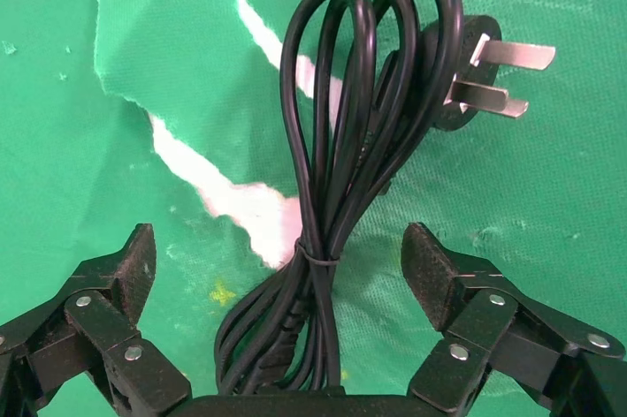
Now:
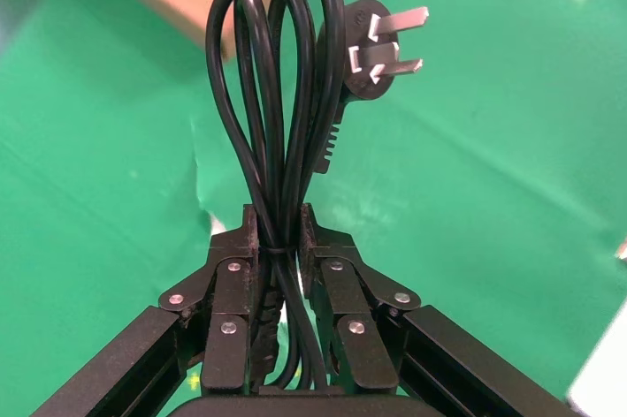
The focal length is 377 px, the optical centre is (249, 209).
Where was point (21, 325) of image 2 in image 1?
out of view
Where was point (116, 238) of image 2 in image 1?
[41, 243]
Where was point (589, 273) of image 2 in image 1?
out of view
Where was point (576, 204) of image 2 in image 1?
out of view
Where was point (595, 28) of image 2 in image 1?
out of view
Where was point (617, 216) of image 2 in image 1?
out of view
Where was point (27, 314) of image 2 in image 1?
out of view
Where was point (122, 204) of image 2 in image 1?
[37, 195]
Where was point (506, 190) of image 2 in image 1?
out of view
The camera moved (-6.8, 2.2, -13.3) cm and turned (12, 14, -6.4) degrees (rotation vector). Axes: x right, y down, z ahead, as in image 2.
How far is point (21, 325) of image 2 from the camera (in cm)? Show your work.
In image 1: out of view, so can't triangulate
Depth by eye ≈ 31.2 cm
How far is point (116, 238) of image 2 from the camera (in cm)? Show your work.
In image 1: (41, 243)
Lens distortion: small
Corrected for the turn = (41, 243) rotated by (-12, -14, 6.4) degrees = (-122, 305)
Disparity in x = -122 − 116 = -238 px
Pixels from centre = -122 − 249 = -371 px
Depth = (focal length × move right − pixels from centre × move ahead) ÷ disparity = (377 × (-6.8) − (-371) × (-13.3)) ÷ (-238) = (-2563.6 − 4934.3) ÷ (-238) = -7497.9 ÷ (-238) = 31.5 cm
